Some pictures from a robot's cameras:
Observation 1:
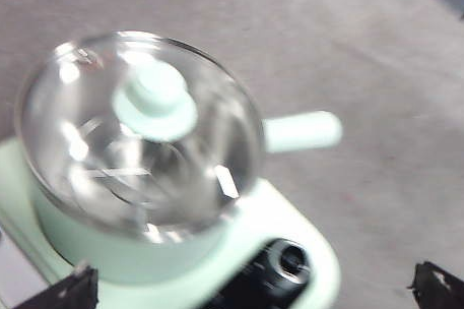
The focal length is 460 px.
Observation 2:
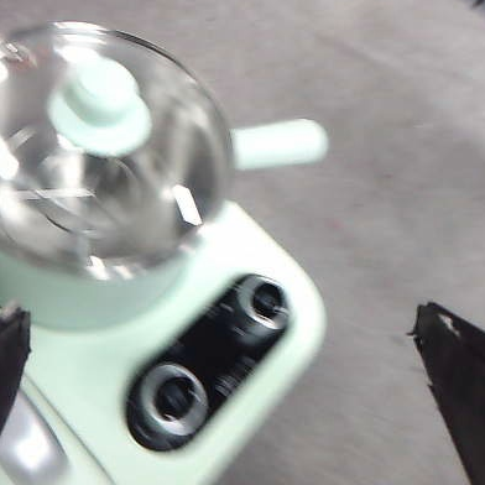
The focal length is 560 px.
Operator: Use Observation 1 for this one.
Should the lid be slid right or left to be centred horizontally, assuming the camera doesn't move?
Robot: Right
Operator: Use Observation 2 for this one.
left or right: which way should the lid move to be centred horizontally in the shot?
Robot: Right
